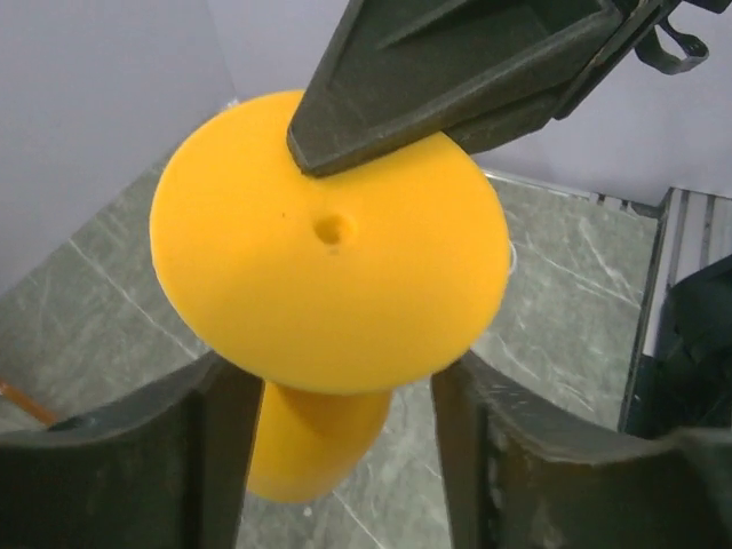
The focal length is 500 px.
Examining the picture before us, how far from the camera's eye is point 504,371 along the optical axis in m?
0.491

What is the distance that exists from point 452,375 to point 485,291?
0.022 m

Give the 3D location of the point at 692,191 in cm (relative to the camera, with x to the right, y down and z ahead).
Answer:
(41.7, -10.6, 62.3)

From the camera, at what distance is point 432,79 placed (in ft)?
0.380

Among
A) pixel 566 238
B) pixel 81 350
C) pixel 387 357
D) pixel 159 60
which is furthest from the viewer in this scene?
pixel 159 60

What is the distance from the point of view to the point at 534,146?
2.233 ft

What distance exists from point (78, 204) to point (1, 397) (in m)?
0.274

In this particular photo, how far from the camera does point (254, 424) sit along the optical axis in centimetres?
13.4

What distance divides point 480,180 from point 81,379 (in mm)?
546

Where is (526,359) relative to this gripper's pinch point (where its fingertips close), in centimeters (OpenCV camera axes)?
(16.8, 6.8, 34.9)

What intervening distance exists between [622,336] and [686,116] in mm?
272

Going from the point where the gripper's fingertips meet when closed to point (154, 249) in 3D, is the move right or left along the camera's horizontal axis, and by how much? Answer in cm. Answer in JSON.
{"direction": "left", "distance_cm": 3.5}

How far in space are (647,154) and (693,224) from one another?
0.103m

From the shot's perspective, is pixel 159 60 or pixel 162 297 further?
pixel 159 60

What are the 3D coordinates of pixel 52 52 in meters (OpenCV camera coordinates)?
(-0.372, -0.264, 0.582)

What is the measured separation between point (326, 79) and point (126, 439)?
3.34 inches

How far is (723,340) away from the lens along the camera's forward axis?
1.159 feet

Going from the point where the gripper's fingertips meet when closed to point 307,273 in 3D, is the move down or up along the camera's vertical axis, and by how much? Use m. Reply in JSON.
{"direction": "up", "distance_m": 0.019}

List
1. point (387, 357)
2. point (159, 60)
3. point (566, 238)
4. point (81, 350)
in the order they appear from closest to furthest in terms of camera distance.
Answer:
point (387, 357), point (81, 350), point (566, 238), point (159, 60)

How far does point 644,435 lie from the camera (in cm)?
42.6

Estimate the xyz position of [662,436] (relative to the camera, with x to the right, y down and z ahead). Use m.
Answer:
(0.259, 0.141, 0.423)

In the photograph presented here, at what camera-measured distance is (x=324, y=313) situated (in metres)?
0.095

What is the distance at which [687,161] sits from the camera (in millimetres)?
599

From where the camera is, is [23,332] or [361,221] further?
[23,332]

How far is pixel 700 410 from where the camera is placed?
0.426 m

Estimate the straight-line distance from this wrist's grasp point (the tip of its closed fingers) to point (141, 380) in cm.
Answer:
44.8

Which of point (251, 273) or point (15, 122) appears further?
point (15, 122)
